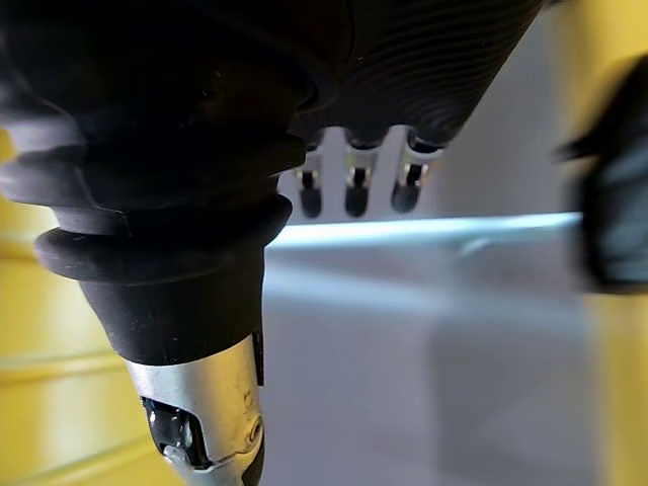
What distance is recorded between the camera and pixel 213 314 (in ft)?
0.20

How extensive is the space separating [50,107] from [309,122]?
1.99 inches

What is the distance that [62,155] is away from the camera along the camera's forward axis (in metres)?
0.04

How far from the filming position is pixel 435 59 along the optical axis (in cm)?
5.9

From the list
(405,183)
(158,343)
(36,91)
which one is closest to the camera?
(36,91)

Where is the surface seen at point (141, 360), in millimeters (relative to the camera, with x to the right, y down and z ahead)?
(-38, 22, 64)

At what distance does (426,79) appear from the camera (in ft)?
0.21

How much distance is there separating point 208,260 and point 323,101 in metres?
0.04

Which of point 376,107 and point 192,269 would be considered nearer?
point 192,269

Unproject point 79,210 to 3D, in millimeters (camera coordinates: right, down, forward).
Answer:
(-39, -7, 48)

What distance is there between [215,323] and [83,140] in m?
0.04

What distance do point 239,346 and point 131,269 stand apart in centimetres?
3.0

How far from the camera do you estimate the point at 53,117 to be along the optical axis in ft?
0.14

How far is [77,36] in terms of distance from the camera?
3.6cm

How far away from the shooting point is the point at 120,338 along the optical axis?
0.06 metres

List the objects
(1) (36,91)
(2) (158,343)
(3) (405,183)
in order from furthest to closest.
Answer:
1. (3) (405,183)
2. (2) (158,343)
3. (1) (36,91)

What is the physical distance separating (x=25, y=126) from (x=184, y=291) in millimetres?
34

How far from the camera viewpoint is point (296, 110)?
0.197ft

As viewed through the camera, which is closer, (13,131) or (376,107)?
(13,131)

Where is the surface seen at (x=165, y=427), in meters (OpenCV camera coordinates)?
(-0.038, 0.042, 0.073)

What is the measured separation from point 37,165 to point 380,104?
0.215 feet

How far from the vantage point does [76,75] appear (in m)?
0.04
